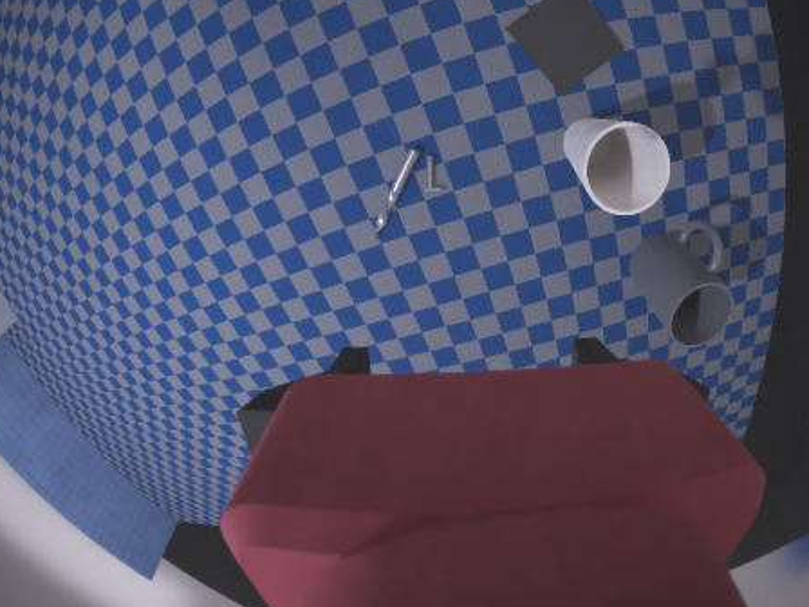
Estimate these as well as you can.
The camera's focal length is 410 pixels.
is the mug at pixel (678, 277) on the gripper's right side yep
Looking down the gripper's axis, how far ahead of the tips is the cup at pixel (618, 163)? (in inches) 8.5 in
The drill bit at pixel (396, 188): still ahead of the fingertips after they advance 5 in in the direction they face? yep
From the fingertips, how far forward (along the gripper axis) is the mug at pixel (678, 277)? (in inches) 7.0 in
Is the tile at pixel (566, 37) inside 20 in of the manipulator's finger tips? yep
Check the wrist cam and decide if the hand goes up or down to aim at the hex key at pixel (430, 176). up
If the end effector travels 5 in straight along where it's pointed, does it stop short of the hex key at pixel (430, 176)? yep
